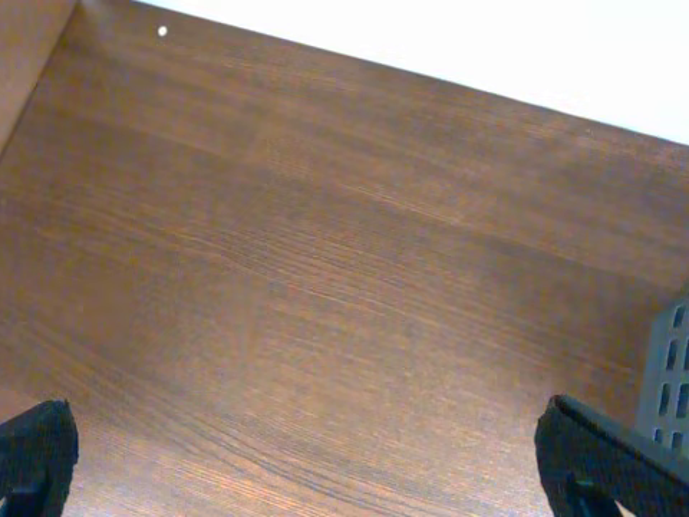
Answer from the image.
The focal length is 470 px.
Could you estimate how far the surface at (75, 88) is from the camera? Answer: 18.8in
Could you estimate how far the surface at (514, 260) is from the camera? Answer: 17.6in
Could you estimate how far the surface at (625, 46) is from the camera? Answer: 15.4in
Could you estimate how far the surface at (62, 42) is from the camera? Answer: 19.3in
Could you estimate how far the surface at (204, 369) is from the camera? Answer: 16.4in
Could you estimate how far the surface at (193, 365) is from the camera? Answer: 16.5in
